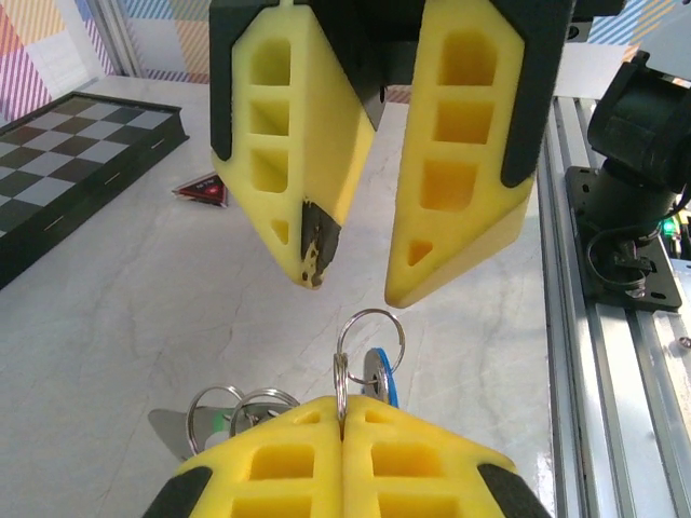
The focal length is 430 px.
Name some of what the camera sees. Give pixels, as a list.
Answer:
- small silvery split ring [341, 373]
- blue key [380, 380]

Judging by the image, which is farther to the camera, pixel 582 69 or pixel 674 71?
pixel 582 69

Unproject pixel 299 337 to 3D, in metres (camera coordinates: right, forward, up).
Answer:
(-0.031, 0.328, -0.059)

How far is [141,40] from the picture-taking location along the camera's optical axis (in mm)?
761

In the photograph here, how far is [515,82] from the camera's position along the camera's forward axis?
0.076 m

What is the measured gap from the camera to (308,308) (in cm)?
34.8

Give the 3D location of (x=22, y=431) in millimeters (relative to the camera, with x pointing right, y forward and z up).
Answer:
(-210, 278, -113)

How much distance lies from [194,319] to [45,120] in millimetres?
377

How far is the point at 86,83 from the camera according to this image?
2.387 ft

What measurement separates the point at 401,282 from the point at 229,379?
0.245 meters

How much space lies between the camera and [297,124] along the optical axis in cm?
9.3

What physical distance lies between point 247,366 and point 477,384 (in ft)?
0.539

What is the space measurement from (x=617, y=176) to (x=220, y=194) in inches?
14.69

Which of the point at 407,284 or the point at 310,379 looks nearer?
the point at 407,284

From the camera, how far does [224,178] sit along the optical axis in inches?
4.04

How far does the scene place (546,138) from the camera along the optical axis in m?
0.547

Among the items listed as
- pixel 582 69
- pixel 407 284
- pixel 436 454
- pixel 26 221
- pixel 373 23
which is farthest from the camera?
pixel 582 69

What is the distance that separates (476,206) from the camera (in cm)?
8.2
